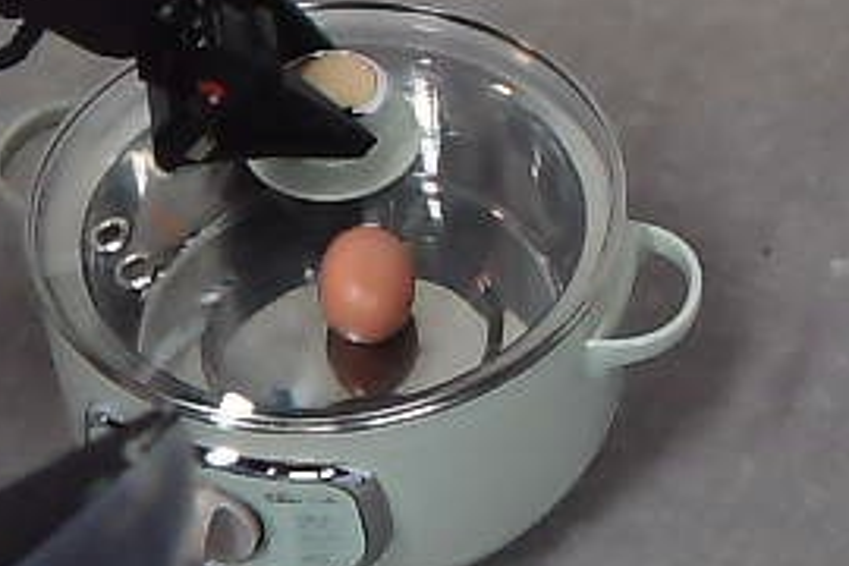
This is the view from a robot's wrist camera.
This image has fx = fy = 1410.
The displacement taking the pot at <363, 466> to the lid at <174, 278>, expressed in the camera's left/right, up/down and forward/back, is 10.6 cm to the left, 6.0 cm up and 11.7 cm forward.
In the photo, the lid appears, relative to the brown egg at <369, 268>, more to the left.
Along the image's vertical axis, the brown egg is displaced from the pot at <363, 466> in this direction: up.
